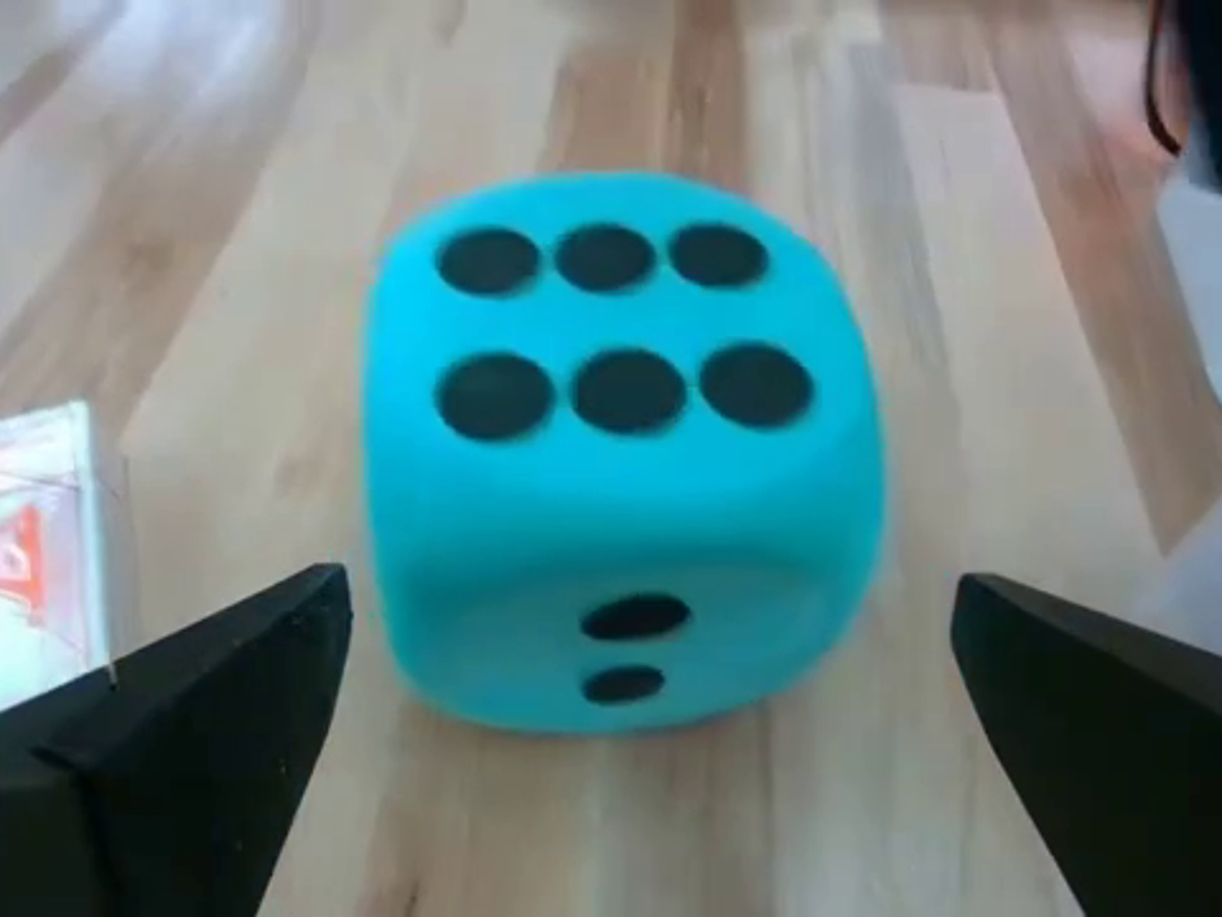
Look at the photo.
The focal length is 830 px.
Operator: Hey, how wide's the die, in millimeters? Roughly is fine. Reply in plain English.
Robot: Side to side, the width of the die is about 75 mm.
